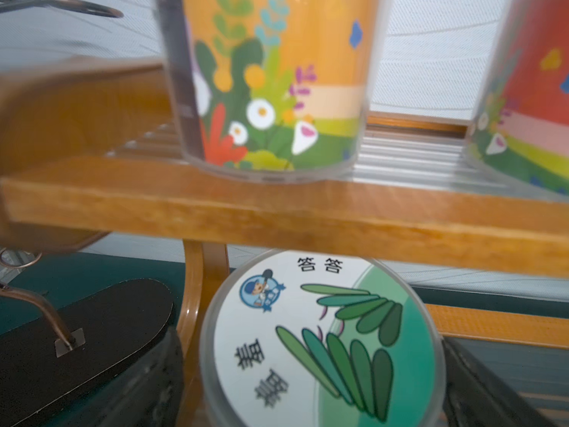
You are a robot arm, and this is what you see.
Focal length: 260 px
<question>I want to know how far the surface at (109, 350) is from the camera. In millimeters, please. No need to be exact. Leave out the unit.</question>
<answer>319</answer>
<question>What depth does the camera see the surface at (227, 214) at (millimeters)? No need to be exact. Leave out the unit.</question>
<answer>51</answer>
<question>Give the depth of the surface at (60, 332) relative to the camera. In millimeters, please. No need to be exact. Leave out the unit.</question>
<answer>314</answer>
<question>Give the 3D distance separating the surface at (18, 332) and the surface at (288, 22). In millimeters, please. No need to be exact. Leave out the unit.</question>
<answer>456</answer>
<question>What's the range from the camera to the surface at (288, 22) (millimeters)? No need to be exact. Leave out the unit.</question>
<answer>46</answer>
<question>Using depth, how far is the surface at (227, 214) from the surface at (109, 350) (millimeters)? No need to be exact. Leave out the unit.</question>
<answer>357</answer>
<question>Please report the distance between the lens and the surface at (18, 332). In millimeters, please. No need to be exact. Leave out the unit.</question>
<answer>338</answer>
